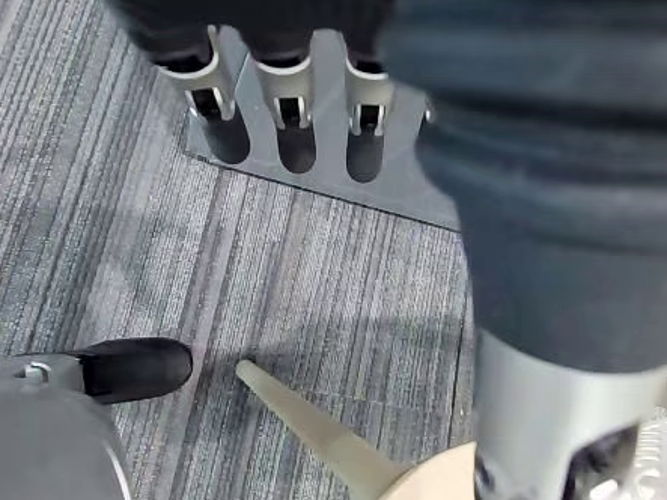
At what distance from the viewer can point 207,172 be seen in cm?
60.3

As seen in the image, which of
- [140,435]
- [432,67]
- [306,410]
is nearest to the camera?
[432,67]

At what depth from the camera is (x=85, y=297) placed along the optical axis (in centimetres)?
54.6

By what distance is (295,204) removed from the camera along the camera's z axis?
2.092 ft

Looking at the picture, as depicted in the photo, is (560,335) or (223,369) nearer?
(560,335)

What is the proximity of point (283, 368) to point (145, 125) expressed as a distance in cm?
35.5

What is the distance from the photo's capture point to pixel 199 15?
8.1cm

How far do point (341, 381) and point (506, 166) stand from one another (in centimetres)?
61.0

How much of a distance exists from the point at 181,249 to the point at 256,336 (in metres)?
0.15

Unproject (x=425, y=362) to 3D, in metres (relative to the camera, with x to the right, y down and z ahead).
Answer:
(0.138, 0.168, 0.675)

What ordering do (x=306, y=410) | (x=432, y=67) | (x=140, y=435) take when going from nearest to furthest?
1. (x=432, y=67)
2. (x=306, y=410)
3. (x=140, y=435)

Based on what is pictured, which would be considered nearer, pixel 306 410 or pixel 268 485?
pixel 306 410

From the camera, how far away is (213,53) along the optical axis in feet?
0.39

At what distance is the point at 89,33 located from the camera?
1.892ft

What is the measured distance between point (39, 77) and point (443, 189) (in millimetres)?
642

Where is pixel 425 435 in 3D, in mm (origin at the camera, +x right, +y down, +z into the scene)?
(135, 273, 663)

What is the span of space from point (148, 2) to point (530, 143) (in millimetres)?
68

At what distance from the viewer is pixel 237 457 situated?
0.58 meters

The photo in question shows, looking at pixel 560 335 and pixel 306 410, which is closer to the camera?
pixel 560 335

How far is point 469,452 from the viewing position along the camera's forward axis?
0.758ft

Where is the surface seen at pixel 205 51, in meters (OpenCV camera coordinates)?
(-0.031, -0.048, 0.113)

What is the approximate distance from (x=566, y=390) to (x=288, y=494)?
614mm

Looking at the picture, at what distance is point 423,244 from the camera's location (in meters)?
0.70
